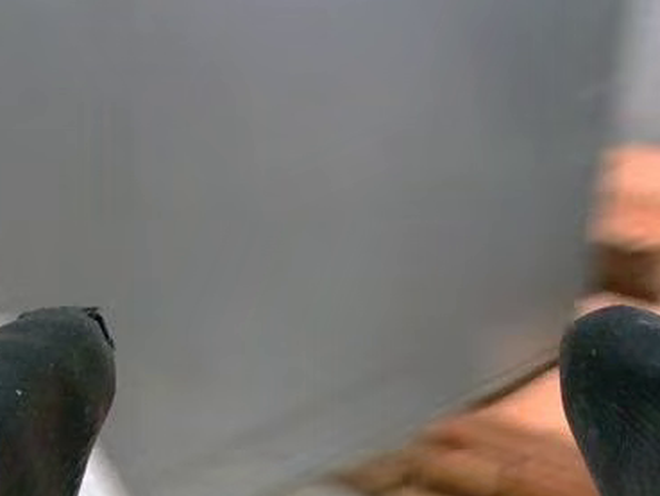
How much distance separates the camera from the surface at (381, 487)?
86.4 centimeters

How far is the surface at (108, 348) to the surface at (412, 482)?
80.2 centimeters

Which is the far one, the surface at (653, 267) or the surface at (607, 432)?
the surface at (653, 267)

